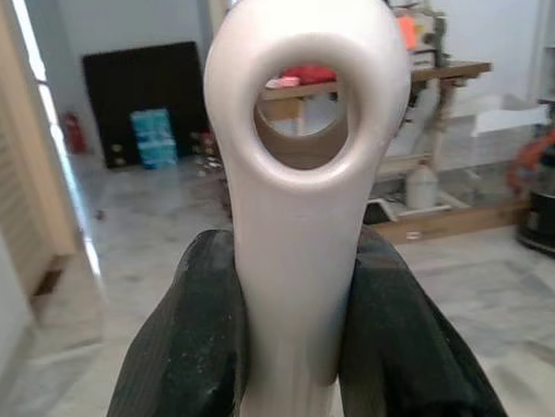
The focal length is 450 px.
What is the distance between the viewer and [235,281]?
0.070 meters

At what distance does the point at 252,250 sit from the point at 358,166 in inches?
0.81

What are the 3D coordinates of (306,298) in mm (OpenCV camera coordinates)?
(5, 14, 71)

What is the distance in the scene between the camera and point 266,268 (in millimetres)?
70

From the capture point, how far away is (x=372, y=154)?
6.8 cm

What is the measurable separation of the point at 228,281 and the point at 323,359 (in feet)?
0.082

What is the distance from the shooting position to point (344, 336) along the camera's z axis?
3.13 inches

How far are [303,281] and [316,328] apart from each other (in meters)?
0.011

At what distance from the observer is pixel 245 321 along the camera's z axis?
69mm

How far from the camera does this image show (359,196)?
0.070 m

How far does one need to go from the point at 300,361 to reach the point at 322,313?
0.44 inches

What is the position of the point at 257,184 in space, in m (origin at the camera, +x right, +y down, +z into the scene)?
(-0.003, -0.004, 0.066)

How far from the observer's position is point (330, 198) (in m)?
0.065

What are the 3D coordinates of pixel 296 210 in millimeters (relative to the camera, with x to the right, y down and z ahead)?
(3, 0, 65)

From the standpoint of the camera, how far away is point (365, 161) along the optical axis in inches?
2.66

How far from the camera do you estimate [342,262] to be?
0.071 m
